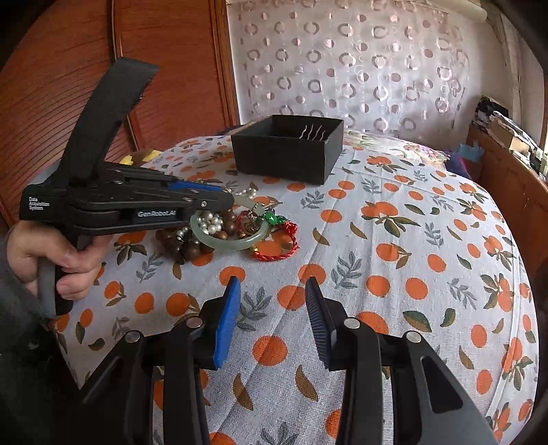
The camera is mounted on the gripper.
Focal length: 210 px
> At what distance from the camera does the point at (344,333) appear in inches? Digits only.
2.8
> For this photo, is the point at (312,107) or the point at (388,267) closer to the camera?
point at (388,267)
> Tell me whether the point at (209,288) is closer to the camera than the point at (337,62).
Yep
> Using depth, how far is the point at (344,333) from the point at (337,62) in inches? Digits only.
85.5
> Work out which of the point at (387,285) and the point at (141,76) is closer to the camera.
point at (141,76)
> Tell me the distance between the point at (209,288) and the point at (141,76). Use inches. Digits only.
6.0
